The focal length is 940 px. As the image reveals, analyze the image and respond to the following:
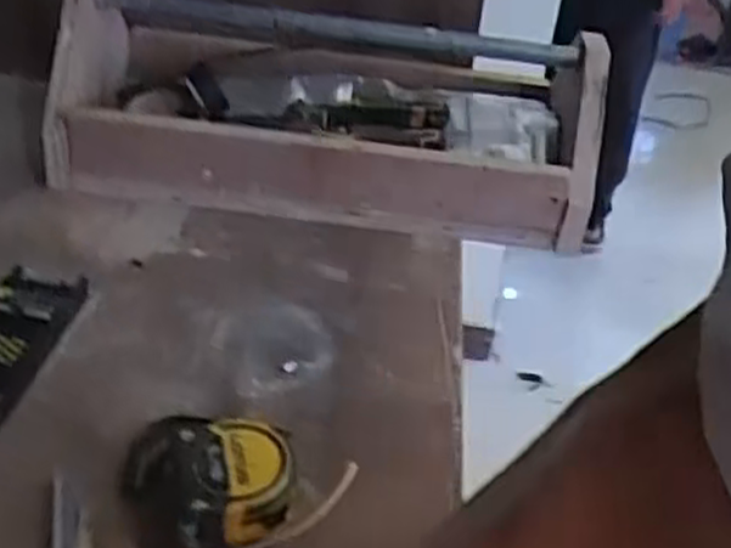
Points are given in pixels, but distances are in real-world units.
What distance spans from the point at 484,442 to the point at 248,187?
1.450 meters

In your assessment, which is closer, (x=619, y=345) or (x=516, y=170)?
(x=516, y=170)

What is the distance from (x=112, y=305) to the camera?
26.01 inches

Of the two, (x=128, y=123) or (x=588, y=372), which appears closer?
(x=128, y=123)

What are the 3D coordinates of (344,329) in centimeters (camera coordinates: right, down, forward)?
(-1.5, 4.0, 67.0)

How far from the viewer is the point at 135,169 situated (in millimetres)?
763

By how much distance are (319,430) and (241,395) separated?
63mm

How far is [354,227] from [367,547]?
1.065 feet

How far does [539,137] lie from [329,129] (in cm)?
19.0

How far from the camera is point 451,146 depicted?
0.778 metres

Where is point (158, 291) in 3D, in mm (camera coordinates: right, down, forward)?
(-151, 12, 688)

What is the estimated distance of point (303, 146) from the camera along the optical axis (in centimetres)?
73.8

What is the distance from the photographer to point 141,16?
2.750ft

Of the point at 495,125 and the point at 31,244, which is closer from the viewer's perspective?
the point at 31,244

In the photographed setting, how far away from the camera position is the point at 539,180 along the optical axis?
73.2 centimetres

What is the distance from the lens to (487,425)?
6.813 feet

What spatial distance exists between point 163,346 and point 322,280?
0.134 meters

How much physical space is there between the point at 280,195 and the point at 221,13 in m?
0.166

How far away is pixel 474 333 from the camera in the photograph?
2.024m

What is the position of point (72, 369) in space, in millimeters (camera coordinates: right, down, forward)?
(-189, 62, 607)

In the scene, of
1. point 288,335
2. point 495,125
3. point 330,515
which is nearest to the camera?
point 330,515

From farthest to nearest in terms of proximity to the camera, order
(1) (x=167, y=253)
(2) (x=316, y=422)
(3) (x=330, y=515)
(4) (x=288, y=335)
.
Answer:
(1) (x=167, y=253) > (4) (x=288, y=335) > (2) (x=316, y=422) > (3) (x=330, y=515)

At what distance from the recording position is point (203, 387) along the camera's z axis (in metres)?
0.615
